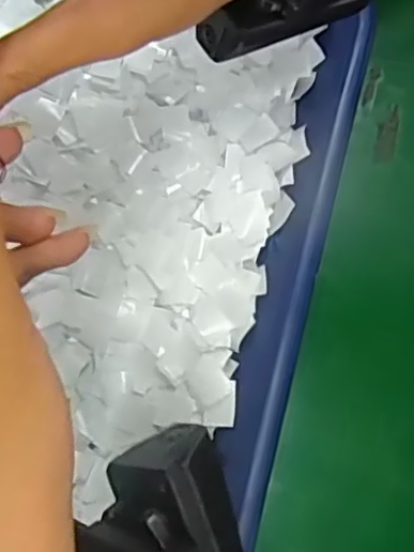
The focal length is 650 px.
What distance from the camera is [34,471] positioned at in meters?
0.174

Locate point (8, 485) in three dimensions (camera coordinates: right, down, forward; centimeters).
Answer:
(-4.8, 4.9, 16.9)

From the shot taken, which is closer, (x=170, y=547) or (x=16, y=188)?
(x=170, y=547)

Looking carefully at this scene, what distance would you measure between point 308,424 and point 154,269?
0.356 ft

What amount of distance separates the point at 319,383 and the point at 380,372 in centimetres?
3.3

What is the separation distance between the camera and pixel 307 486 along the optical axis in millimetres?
347

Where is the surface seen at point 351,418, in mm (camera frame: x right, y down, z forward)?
(72, 69, 355)

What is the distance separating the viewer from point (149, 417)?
32.4 centimetres

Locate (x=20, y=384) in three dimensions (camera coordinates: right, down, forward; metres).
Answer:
(-0.048, 0.027, 0.175)

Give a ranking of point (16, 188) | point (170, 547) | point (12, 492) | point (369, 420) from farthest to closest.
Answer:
point (369, 420) > point (16, 188) > point (170, 547) > point (12, 492)

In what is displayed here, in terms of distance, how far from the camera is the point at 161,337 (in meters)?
0.325

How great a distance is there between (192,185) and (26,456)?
18.4 centimetres

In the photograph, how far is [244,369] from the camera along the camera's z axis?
0.324 metres

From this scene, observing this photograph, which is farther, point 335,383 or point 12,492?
point 335,383

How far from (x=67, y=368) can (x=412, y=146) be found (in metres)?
0.211

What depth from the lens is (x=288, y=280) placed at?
0.325 metres

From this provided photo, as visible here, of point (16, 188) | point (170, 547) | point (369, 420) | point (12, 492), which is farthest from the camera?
point (369, 420)

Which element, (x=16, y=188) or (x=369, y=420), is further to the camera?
(x=369, y=420)

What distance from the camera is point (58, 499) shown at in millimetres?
177

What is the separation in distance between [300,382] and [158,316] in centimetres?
8.1

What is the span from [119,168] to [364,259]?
0.451ft

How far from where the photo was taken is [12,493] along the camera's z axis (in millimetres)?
169

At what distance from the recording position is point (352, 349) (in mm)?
356
